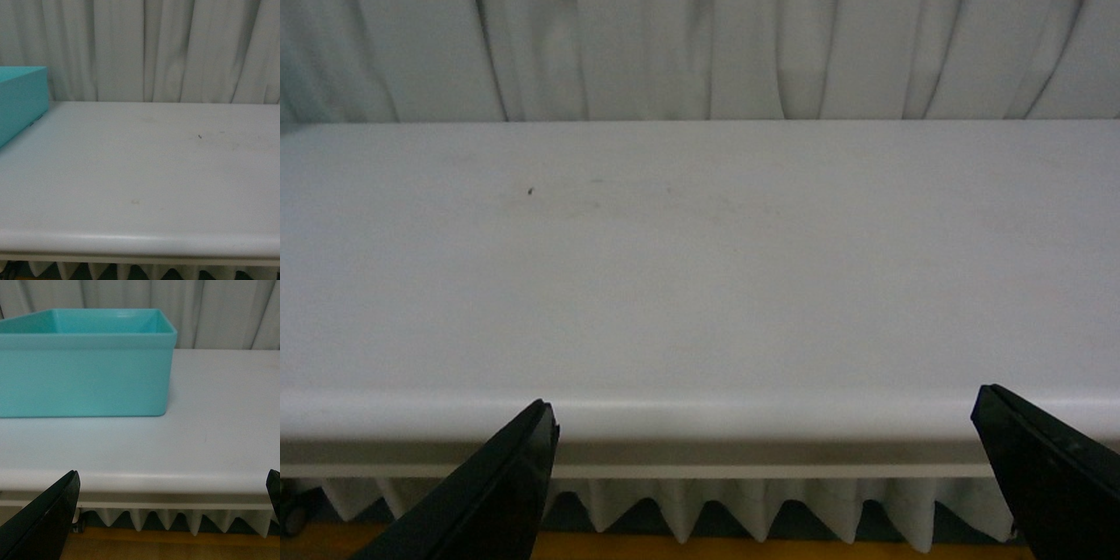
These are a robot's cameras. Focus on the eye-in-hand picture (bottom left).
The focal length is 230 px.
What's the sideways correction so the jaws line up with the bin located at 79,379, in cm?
For the bin located at 79,379: 9.4 cm to the left.
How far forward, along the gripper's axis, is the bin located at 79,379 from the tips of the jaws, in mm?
Still 200 mm.
